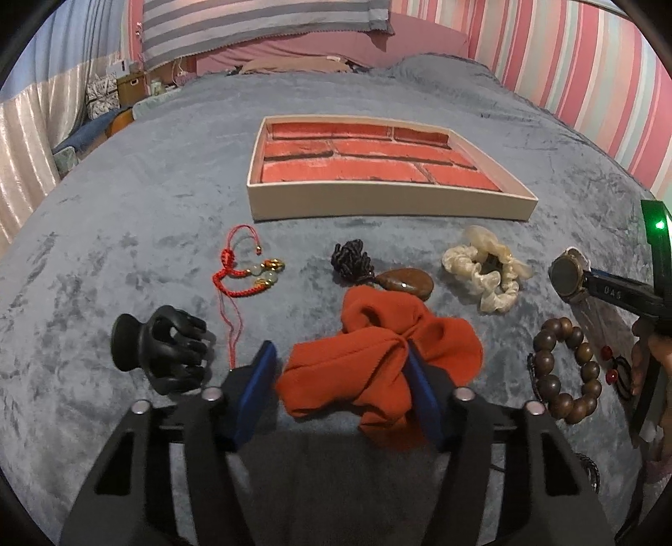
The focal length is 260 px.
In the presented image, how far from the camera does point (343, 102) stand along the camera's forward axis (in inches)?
21.79

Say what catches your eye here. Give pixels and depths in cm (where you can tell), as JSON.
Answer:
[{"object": "red cord bracelet", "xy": [250, 273]}, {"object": "cream jewelry tray", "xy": [390, 204], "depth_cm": 22.0}, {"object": "brown wooden bead bracelet", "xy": [564, 371]}, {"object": "grey-blue bed cover", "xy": [125, 261], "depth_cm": 17.2}, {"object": "cream scrunchie", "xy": [484, 273]}, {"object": "small red-beaded black cord", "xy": [618, 371]}]

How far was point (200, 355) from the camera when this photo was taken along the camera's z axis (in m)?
0.119

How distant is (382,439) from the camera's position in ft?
0.333

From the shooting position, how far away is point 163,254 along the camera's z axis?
0.181 metres

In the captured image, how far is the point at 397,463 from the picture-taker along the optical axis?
0.101m

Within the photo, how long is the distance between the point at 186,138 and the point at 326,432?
0.500 meters

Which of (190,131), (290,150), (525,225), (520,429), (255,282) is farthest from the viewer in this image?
(190,131)

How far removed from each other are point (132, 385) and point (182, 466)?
6.0 centimetres

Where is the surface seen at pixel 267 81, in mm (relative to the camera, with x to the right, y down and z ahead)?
(-287, -805, 822)

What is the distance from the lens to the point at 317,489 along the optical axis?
9.2 cm

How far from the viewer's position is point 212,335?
5.61 inches

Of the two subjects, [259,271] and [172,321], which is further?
[259,271]

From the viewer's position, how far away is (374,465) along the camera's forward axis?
0.101m

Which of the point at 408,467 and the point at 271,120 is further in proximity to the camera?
the point at 271,120

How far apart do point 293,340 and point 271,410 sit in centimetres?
4.4

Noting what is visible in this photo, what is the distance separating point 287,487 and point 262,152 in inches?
12.79

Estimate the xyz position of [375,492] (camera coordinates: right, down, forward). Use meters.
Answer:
(0.018, 0.104, 0.091)
